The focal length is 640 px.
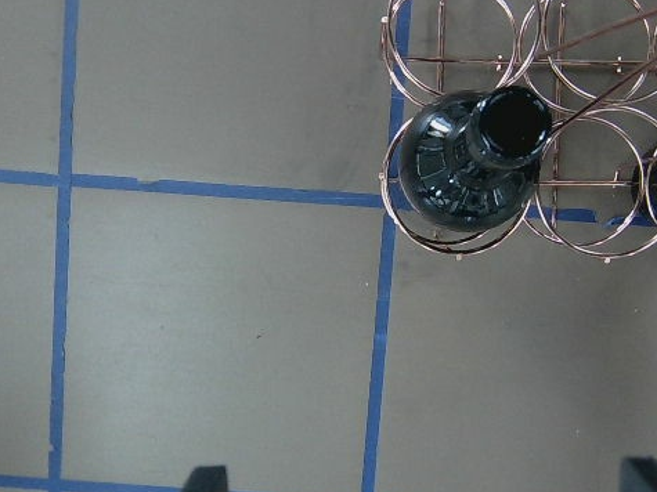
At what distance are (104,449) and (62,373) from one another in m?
0.067

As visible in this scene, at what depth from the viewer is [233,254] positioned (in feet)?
1.607

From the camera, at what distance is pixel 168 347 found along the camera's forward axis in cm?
50.1

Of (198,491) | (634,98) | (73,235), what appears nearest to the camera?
(198,491)

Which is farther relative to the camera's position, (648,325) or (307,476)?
(307,476)

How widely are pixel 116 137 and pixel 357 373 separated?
9.98 inches

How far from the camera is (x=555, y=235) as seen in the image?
422 millimetres

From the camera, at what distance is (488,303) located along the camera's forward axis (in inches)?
18.84

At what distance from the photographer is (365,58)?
0.467 metres

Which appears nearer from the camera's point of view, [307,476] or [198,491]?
[198,491]

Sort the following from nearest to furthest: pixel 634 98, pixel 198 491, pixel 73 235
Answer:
pixel 198 491 → pixel 634 98 → pixel 73 235

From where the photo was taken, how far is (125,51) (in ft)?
1.575

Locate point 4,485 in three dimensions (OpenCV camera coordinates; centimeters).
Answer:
(-25.3, 18.8, 52.3)

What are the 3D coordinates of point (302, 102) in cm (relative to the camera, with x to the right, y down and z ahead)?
(-1.9, -10.6, 47.4)

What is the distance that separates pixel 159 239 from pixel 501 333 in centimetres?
26.8

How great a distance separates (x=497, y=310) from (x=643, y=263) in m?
0.116

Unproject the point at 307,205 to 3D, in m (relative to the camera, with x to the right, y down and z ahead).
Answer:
(-0.015, -0.031, 0.482)

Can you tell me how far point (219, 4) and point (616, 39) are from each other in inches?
11.48

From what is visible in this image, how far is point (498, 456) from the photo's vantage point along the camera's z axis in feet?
1.609

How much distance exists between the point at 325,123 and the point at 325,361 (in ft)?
0.592

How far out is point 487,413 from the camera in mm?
487

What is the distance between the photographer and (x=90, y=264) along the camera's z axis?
1.638ft

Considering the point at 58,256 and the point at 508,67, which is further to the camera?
the point at 58,256
